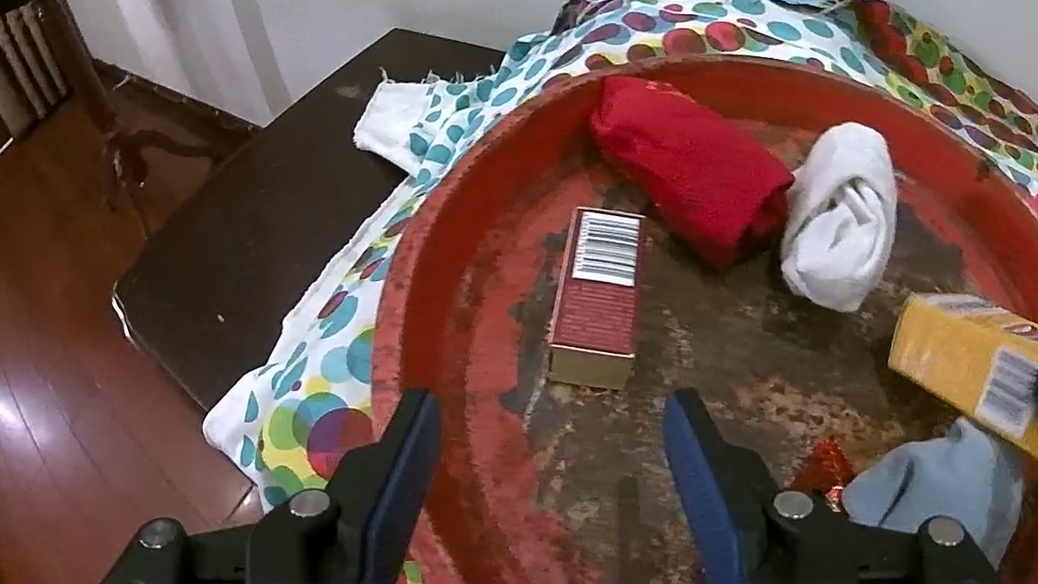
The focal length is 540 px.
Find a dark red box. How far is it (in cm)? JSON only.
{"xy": [599, 299], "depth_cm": 18.4}
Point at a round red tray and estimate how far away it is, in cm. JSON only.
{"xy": [402, 334], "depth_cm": 16.5}
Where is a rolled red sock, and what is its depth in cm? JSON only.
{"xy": [691, 176], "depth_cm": 20.6}
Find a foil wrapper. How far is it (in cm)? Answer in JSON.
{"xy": [823, 457], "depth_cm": 15.8}
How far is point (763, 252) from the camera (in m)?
0.233
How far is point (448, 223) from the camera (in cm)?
20.6
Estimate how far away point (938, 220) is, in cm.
24.5
